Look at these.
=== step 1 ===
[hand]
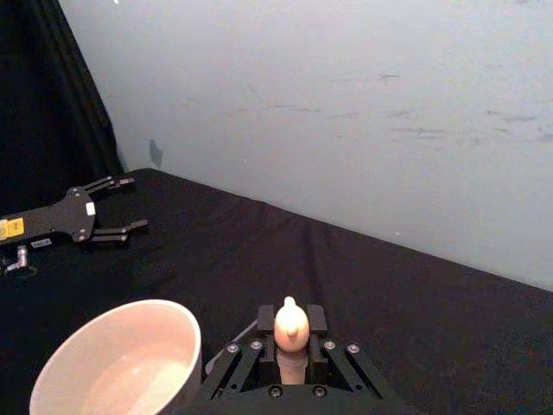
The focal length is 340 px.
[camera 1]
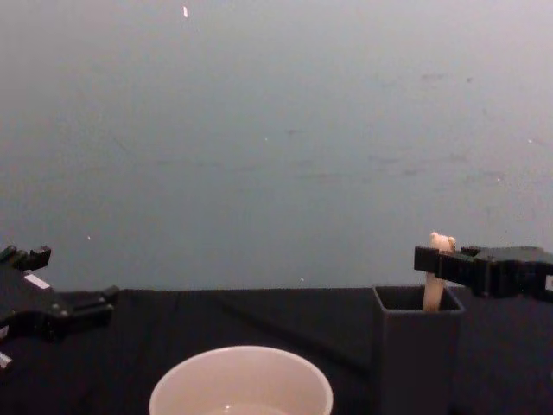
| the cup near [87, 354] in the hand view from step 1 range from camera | 31 cm |
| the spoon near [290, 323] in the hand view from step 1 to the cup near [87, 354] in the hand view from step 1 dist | 26 cm |
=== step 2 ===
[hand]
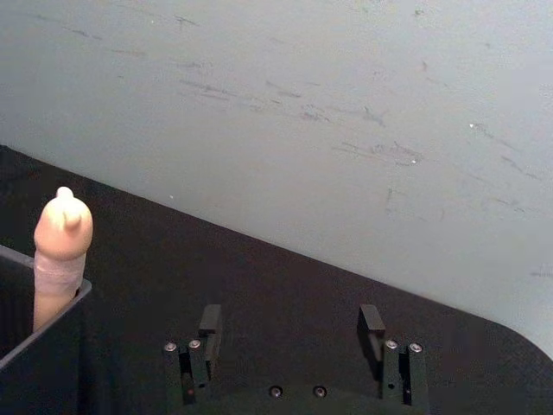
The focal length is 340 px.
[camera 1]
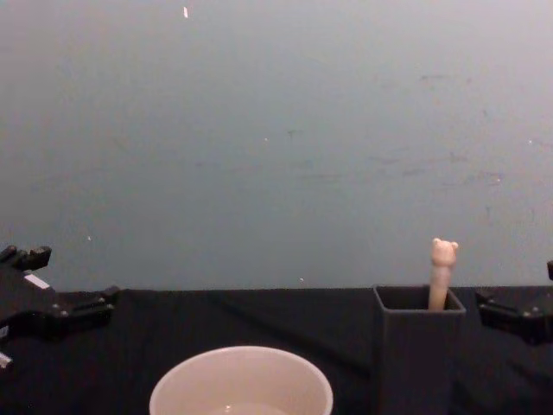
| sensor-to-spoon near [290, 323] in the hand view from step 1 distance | 14 cm |
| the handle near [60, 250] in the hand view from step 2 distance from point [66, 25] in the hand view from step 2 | 38 cm |
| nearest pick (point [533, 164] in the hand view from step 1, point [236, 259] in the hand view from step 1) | point [533, 164] in the hand view from step 1 |
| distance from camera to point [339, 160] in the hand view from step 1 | 47 cm |
